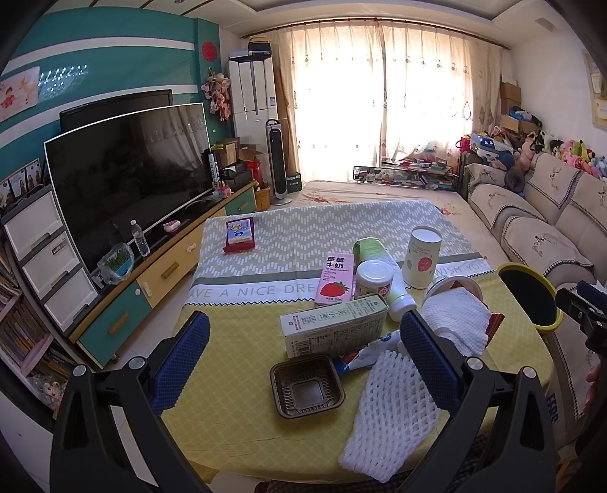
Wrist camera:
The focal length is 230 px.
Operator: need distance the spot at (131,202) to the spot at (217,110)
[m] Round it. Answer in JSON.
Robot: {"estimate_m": 1.4}
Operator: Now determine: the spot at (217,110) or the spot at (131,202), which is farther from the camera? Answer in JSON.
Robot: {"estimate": "spot at (217,110)"}
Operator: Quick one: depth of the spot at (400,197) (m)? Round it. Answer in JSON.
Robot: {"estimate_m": 2.1}
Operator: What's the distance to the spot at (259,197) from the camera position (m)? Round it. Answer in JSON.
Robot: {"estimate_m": 2.4}
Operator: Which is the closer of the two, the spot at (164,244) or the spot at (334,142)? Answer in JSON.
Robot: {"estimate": "spot at (164,244)"}
